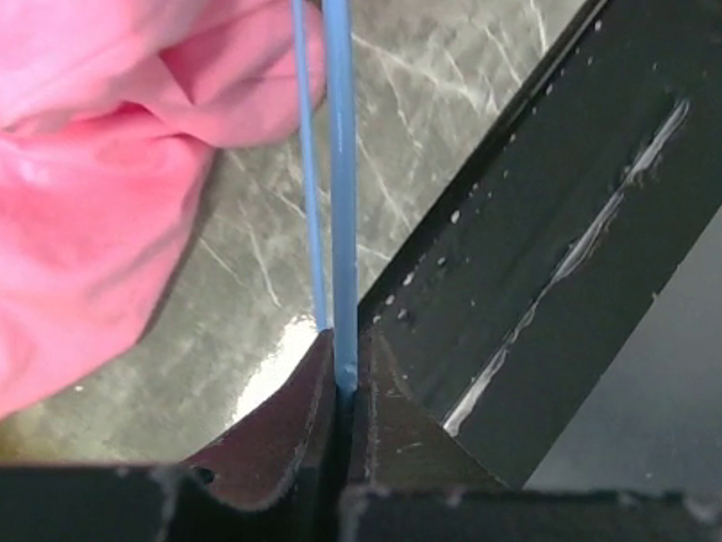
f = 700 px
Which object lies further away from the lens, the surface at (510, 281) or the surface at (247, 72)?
surface at (510, 281)

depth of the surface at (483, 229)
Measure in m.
0.347

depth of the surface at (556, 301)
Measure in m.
0.356

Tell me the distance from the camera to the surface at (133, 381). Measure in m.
0.328

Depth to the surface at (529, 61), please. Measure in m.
0.344

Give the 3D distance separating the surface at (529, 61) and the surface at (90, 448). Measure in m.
0.281

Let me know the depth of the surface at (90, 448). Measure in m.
0.328

